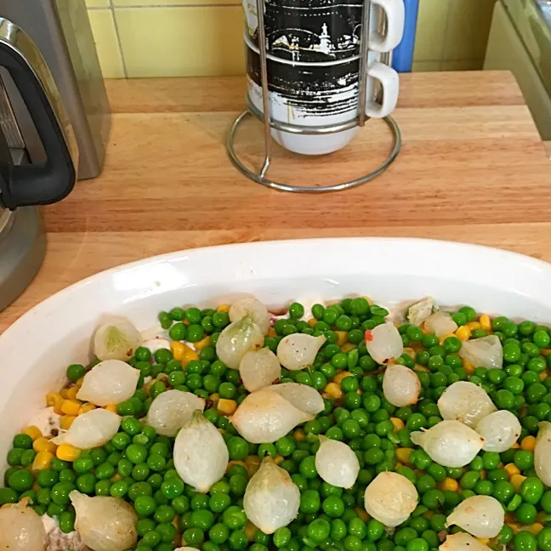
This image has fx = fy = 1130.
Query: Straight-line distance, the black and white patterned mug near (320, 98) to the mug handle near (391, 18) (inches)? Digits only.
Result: 3.0
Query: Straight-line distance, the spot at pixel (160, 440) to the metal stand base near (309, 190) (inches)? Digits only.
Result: 9.5
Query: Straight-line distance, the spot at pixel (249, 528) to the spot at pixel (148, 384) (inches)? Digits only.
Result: 5.7
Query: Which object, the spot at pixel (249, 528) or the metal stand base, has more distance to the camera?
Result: metal stand base
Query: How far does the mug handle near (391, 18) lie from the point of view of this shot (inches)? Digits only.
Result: 32.0
